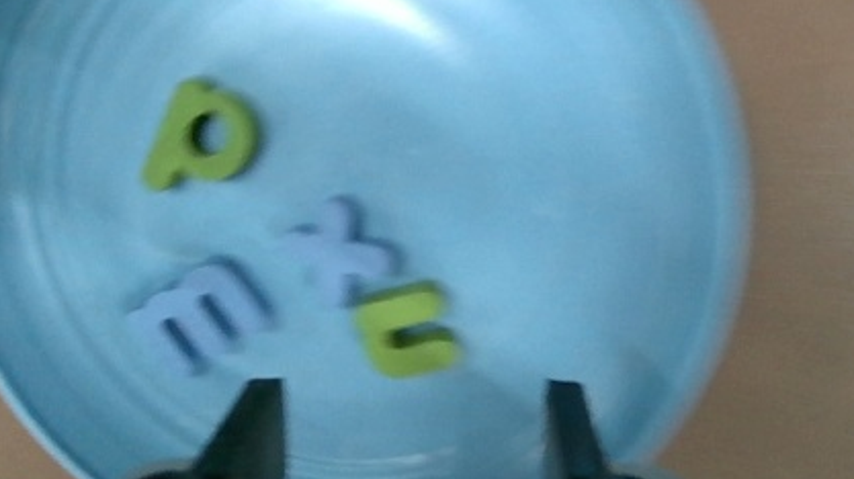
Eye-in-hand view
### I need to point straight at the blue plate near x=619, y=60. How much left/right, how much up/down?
Adjust 4.8 centimeters to the right and 8.1 centimeters up.

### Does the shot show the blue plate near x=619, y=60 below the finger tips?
No.

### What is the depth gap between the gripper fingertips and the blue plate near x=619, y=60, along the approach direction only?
3.3 centimeters more.

